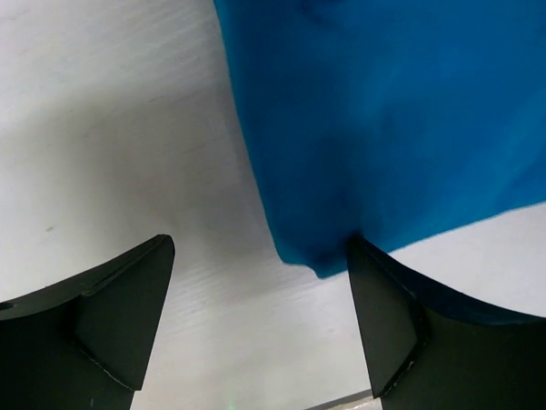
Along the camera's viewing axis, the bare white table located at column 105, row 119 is 0.116 m out.
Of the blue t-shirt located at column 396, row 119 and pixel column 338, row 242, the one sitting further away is pixel column 338, row 242.
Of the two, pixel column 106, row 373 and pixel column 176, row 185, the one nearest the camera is pixel column 106, row 373.
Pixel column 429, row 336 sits 0.072 m from the camera.
